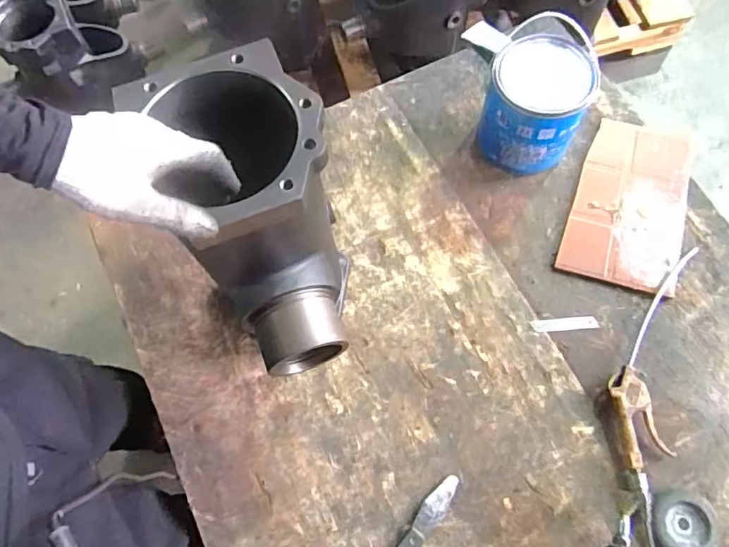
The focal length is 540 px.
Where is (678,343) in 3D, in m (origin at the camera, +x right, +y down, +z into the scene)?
(0.480, 0.107, 0.829)

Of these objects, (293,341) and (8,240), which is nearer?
(293,341)

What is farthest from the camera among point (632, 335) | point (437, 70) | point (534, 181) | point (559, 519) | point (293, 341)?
point (437, 70)

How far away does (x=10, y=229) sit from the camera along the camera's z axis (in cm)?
152.7

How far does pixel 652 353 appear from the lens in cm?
82.3

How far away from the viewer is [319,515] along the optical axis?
2.511ft

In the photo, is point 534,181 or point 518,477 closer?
point 518,477

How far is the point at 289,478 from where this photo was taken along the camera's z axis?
0.779 metres

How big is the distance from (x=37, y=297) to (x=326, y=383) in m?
1.049

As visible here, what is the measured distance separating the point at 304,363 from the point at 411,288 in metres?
0.272

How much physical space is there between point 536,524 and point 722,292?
46.5 centimetres

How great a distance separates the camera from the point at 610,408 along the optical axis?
802 millimetres

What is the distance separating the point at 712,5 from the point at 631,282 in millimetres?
1348

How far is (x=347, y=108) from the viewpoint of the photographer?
3.307 ft

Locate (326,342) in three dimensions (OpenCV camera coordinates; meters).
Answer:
(-0.041, 0.074, 0.588)

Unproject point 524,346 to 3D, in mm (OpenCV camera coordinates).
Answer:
(246, 112, 835)

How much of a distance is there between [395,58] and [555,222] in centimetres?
72.7

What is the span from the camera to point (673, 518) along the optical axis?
747 millimetres

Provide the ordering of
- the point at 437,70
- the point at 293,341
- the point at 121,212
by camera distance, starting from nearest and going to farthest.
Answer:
the point at 121,212 < the point at 293,341 < the point at 437,70

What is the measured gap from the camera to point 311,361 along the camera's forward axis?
2.167 ft

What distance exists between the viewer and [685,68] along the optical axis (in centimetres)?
161.2

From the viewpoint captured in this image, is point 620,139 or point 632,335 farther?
point 620,139

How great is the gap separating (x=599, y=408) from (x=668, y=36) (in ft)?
4.204
